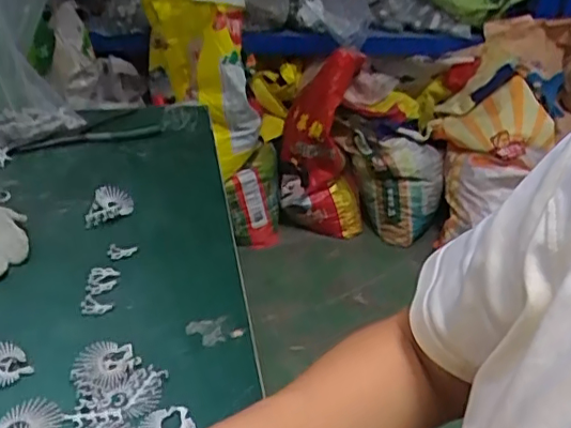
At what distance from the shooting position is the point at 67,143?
787mm

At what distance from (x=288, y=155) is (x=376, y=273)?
44.7 centimetres

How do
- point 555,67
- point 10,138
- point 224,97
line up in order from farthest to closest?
point 555,67
point 224,97
point 10,138

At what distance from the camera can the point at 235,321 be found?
0.51 metres

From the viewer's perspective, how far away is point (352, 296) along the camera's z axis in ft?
5.72

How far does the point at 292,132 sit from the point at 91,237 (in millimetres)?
1300

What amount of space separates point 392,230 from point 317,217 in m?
0.25

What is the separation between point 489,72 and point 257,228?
863 millimetres

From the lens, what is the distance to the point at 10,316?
492 mm

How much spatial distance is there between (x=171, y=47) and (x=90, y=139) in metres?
0.97

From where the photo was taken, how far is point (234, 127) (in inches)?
68.55

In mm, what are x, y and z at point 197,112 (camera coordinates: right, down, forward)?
(-130, -148, 887)

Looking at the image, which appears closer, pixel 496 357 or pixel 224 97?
pixel 496 357

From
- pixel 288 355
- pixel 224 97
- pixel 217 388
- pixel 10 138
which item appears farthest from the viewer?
pixel 224 97

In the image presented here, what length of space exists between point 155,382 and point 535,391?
277 millimetres

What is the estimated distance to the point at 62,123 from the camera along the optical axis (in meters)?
0.78

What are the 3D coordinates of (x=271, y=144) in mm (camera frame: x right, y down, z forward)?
(-46, -219, 1918)

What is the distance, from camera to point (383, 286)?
5.866 feet

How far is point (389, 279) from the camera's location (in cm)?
180.5

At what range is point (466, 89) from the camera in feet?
6.15

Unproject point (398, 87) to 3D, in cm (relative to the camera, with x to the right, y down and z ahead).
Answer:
(36.9, -41.5, 197.8)

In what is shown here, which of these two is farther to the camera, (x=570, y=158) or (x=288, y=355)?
(x=288, y=355)
